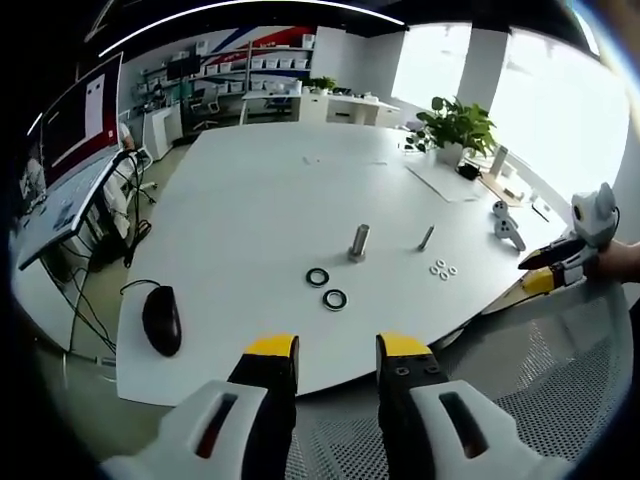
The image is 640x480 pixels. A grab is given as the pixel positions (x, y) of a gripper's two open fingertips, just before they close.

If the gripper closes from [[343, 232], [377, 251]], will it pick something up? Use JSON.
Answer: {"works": true}

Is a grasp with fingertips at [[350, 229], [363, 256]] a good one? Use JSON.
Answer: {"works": true}

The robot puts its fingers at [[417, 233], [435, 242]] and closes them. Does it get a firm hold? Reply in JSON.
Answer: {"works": true}

